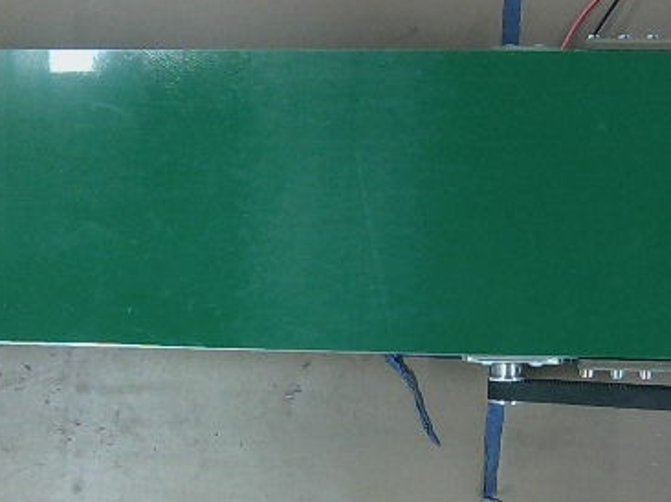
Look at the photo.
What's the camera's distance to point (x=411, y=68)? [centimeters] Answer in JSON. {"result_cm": 41.9}
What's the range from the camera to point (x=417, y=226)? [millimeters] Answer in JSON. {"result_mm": 417}
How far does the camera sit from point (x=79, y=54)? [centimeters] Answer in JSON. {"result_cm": 44.2}
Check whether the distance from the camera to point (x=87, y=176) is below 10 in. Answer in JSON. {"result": false}
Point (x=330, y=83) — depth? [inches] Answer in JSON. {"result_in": 16.7}
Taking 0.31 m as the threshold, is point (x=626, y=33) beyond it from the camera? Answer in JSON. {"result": true}
